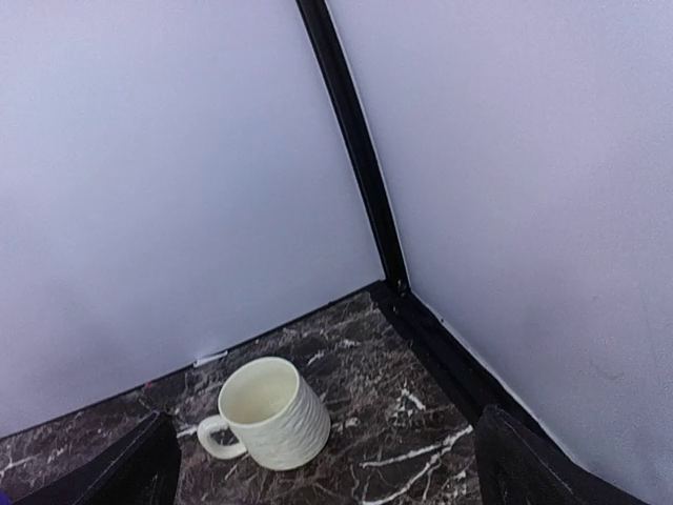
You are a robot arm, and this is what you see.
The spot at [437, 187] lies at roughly 37 cm from the camera.
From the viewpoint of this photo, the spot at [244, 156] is 47 cm away.
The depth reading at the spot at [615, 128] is 14 cm.
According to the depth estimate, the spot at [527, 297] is 28 cm from the camera.
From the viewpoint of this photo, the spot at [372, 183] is 51 cm away.
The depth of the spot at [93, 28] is 34 cm.
